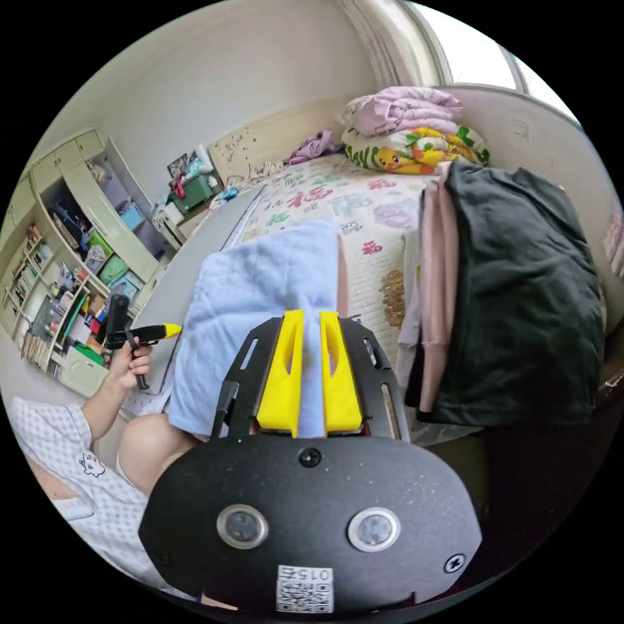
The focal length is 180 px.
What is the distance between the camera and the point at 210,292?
0.434m

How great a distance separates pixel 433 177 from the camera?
840 mm

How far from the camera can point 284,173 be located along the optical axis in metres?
1.834

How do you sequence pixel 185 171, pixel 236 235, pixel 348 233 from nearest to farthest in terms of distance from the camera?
pixel 348 233
pixel 236 235
pixel 185 171

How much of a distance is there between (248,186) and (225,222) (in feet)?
3.917

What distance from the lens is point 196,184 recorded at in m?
2.071

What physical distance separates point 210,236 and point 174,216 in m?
2.143

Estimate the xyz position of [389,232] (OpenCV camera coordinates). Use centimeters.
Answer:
(28.7, -31.7, 61.2)

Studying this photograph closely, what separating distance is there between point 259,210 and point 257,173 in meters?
1.571

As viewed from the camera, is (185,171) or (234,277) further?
(185,171)

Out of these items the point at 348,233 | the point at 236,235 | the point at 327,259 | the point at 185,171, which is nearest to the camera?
the point at 327,259

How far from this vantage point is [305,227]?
45.6 cm

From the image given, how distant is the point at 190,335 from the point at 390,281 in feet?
1.775

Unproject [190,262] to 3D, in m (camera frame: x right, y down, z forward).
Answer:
(-0.806, -0.361, 1.026)

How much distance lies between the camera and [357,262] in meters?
0.567

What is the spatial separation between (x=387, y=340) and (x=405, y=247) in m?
0.329

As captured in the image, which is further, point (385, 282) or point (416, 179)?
point (416, 179)

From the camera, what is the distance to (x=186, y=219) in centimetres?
226.8

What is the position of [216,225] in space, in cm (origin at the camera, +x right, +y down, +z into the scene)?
(-81.8, -77.5, 132.9)

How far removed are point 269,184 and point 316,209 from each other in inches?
51.99

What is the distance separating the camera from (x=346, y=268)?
1.787 feet

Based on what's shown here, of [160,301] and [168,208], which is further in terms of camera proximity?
[168,208]

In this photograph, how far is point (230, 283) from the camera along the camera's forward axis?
44.6 cm
